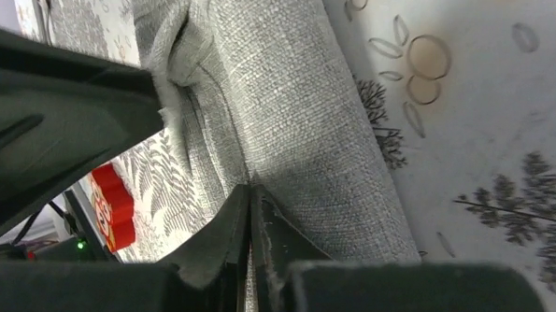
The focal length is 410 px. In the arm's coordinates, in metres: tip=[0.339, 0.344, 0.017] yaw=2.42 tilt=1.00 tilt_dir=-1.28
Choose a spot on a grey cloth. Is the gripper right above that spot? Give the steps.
Grey cloth: pixel (269, 128)
Where the gripper would land: (275, 182)
Gap right in the picture ≈ 0.022 m
Gap up in the picture ≈ 0.034 m
Picture right, in the arm's axes = (cos(yaw), sin(yaw)) = (cos(2.42), sin(2.42)) = (-0.751, 0.661)
Picture up, in the arm's axes = (-sin(yaw), cos(yaw)) = (-0.661, -0.751)
Move = gap right * picture right + gap up * picture up = 0.022 * (-0.751, 0.661) + 0.034 * (-0.661, -0.751) = (-0.039, -0.011) m
New position = tip + move = (0.339, 0.344) + (-0.039, -0.011) = (0.300, 0.333) m
Length of the move = sqrt((-0.039)^2 + (-0.011)^2) = 0.041 m
Lined up (within 0.02 m)? 0.041 >= 0.02, so no
